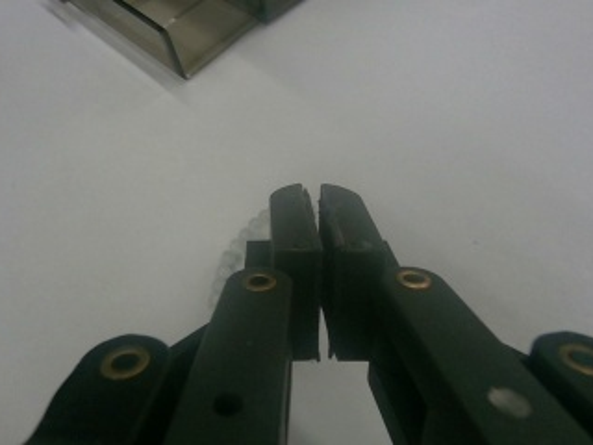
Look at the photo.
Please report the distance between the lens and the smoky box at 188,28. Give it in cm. The camera is 19.9 centimeters from the smoky box at 188,28.
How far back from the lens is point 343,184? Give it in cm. 17.8 centimeters, roughly.
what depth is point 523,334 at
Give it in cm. I'd estimate 14.5 centimeters.
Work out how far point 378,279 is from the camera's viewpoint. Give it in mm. I'd estimate 76 millimeters.
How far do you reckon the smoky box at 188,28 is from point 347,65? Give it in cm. ~8.4 centimeters
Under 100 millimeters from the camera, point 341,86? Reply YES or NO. NO
